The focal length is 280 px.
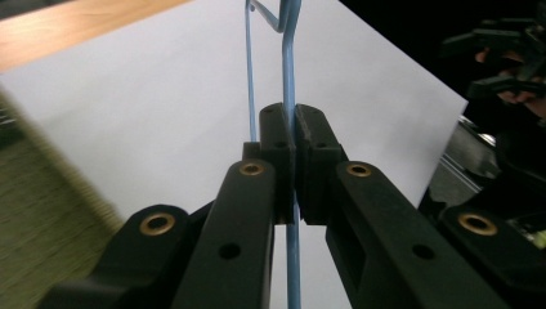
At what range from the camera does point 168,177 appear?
32.2cm

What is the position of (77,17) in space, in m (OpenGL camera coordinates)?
(-0.287, 0.202, -0.407)

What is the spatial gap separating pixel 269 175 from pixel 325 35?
54.0 cm

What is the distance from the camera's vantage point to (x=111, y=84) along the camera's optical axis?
0.355 meters

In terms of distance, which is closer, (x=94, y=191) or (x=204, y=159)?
(x=94, y=191)

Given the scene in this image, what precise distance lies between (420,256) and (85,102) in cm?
38.7

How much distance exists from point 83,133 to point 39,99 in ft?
0.213

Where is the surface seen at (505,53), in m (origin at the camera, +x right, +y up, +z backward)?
(0.308, 0.135, -0.368)

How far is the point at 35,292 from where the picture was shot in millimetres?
238

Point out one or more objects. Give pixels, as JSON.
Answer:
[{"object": "blue wire", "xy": [287, 58]}]

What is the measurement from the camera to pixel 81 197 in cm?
28.3

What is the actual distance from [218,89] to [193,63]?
0.056 meters

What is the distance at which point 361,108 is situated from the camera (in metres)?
0.479

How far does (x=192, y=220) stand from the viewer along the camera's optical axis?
0.068 meters

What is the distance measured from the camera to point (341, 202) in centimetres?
7.4

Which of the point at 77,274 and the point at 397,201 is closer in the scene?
the point at 397,201

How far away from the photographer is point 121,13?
1.410 ft

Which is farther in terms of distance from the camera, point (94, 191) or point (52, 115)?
point (52, 115)
